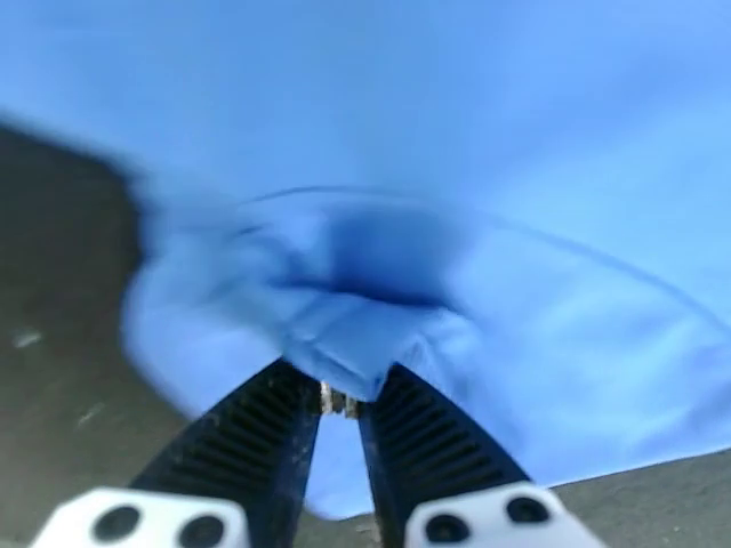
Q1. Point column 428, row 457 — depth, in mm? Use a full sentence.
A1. Measured from the camera, point column 428, row 457 is 91 millimeters away.

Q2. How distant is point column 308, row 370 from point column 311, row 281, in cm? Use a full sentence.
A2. The estimated distance from point column 308, row 370 to point column 311, row 281 is 2.1 centimeters.

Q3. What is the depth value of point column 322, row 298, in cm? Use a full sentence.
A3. The depth of point column 322, row 298 is 12.2 centimeters.

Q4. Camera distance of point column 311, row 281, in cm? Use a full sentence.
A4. The z-distance from the camera to point column 311, row 281 is 12.1 centimeters.

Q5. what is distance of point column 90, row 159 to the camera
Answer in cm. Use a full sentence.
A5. Along the camera's viewing axis, point column 90, row 159 is 10.4 centimeters out.

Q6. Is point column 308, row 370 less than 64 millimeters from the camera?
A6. no

